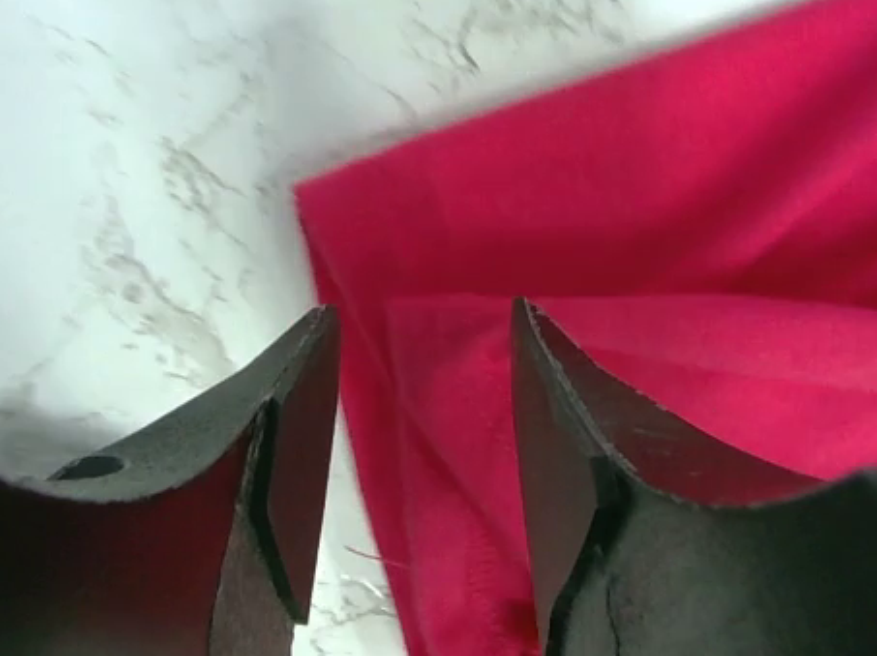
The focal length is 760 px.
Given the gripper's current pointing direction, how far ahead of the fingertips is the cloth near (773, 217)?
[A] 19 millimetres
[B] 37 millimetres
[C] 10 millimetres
B
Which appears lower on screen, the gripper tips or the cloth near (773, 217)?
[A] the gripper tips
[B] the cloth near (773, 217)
A
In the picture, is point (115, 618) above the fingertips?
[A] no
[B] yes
A
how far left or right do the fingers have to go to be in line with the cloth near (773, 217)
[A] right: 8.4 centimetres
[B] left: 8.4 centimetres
A
